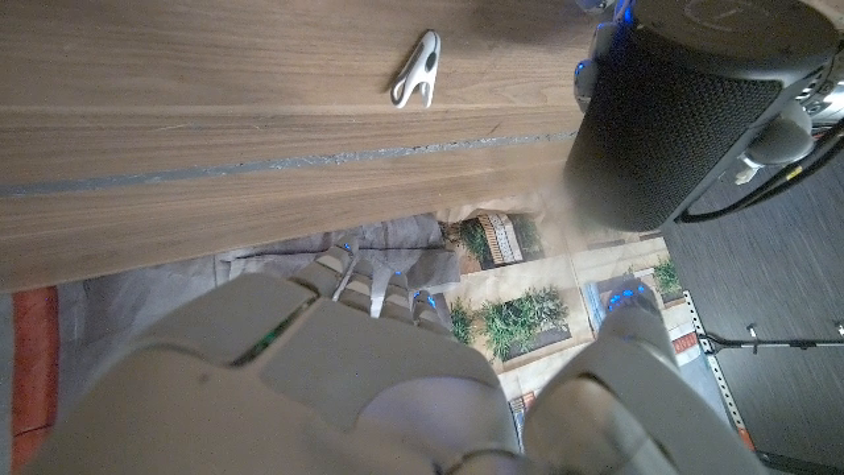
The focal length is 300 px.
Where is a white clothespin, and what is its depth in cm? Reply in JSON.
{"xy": [417, 73], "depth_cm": 23.0}
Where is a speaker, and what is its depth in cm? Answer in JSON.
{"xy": [707, 63], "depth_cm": 11.6}
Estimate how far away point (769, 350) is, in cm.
161.5
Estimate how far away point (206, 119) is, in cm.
22.6
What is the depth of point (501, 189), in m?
0.672
